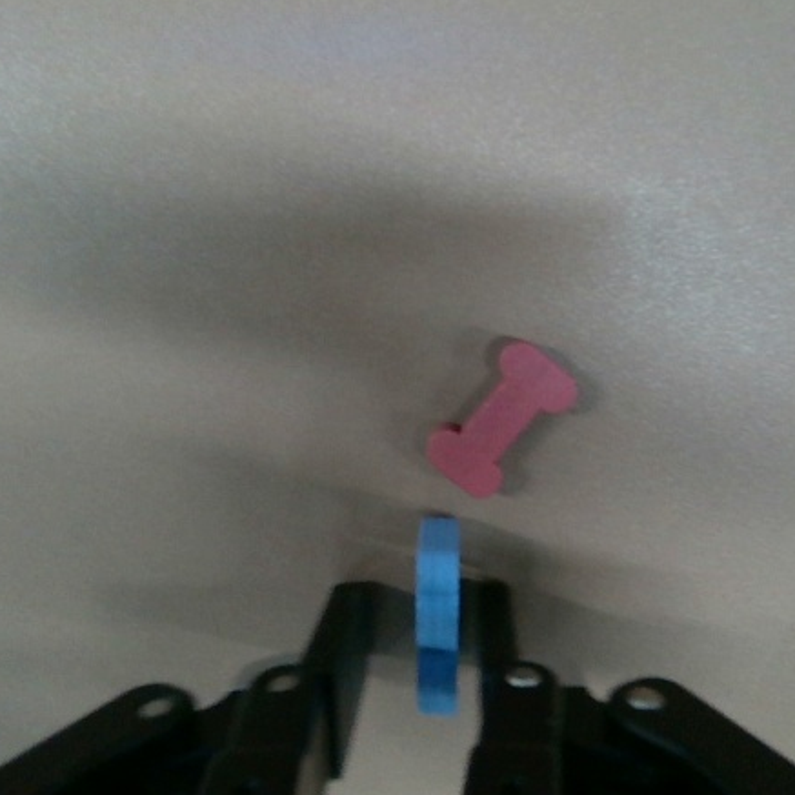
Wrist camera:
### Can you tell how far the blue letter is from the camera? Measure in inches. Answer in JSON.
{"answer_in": 5.2}

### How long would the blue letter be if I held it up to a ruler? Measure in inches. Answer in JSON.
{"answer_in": 1.5}

